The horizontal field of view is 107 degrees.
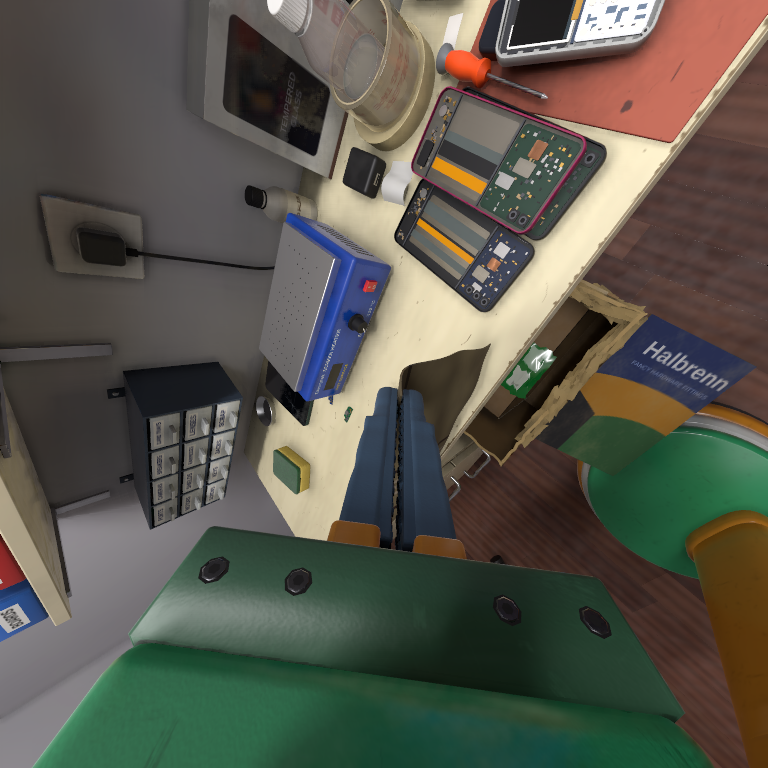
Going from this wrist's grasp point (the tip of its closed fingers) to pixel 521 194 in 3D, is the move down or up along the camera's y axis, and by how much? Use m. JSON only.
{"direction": "up", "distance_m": 0.181}

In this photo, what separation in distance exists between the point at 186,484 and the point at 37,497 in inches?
7.53

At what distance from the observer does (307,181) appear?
17.89 inches

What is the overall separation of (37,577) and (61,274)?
386 millimetres

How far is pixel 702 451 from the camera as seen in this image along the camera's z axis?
0.60 metres

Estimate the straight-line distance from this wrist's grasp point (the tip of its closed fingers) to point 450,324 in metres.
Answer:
0.20

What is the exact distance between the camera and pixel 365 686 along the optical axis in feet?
0.13

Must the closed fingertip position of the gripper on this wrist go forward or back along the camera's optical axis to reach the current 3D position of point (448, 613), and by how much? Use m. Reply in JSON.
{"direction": "back", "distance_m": 0.120}

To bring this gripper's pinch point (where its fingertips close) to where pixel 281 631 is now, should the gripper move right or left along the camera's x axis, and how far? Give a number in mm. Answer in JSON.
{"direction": "left", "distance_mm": 24}

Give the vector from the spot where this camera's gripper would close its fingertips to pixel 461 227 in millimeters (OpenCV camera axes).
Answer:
(74, -178, 136)

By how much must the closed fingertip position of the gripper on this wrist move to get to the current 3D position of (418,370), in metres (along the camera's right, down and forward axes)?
(0.013, -0.019, 0.014)

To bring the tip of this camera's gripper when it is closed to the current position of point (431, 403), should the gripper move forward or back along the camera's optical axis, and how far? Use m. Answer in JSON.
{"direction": "forward", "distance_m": 0.050}

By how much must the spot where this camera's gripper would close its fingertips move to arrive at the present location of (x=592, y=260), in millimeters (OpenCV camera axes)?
(171, -116, 76)

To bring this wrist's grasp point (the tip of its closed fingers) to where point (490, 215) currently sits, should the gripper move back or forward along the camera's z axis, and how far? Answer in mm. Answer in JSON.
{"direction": "forward", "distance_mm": 109}

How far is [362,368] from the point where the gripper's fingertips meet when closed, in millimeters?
282

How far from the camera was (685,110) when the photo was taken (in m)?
0.20

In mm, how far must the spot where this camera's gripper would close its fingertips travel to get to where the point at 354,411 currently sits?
313

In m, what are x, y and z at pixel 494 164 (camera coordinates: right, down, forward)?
(0.104, -0.206, 0.266)

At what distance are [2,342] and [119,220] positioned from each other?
0.694ft

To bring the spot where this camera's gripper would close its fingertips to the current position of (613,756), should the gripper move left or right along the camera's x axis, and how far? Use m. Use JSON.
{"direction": "right", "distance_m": 0.019}
